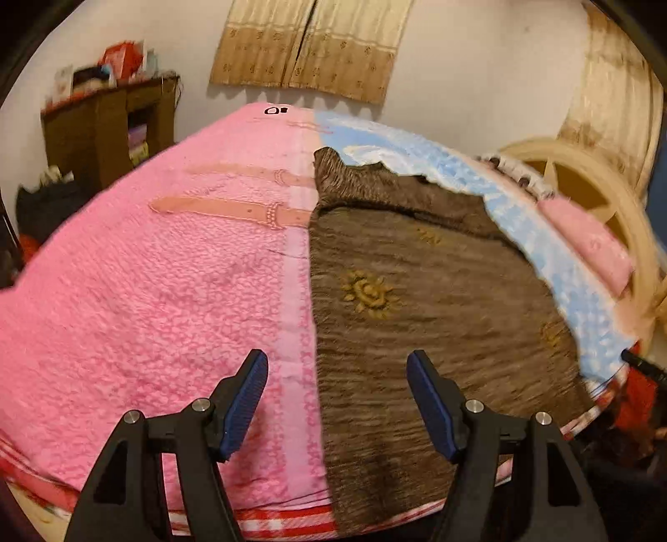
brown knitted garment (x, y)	(421, 300)
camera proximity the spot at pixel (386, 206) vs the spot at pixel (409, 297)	the spot at pixel (409, 297)
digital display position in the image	no digital display in view
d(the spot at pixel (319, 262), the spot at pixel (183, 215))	150 millimeters
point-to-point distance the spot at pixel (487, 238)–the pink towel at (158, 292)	455 millimeters
